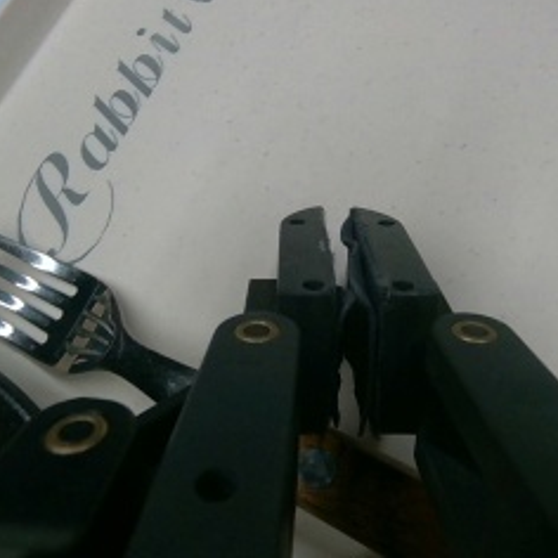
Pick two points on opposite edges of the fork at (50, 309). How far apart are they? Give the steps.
Real span ≈ 2.3 cm
Edge pixels: (29, 353), (72, 266)
Span in pixels = √((72 - 29)² + (353 - 266)²) = 97 px
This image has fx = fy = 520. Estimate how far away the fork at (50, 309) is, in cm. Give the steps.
Distance from the camera = focal length × real span / span in pixels = 520 × 2.3 / 97 = 12.3 cm
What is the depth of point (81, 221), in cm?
13.5
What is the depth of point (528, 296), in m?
0.103
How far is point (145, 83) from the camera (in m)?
0.148
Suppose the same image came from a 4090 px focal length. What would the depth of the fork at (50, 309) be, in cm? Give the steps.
Distance from the camera = focal length × real span / span in pixels = 4090 × 2.3 / 97 = 97.0 cm
